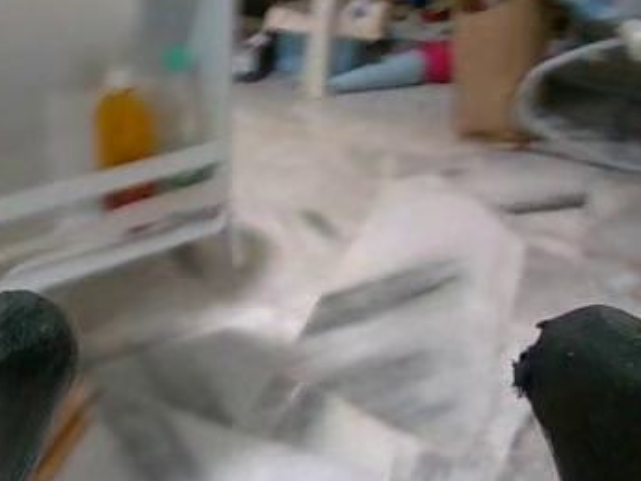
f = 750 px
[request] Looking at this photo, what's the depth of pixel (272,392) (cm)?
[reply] 112.3 cm
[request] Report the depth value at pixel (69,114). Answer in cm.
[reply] 84.9 cm
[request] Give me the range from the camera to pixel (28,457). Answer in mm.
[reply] 87 mm
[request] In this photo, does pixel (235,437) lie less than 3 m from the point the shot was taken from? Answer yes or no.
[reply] yes
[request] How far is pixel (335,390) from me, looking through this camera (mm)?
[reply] 1141 mm
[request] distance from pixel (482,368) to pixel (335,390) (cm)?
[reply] 24.3 cm
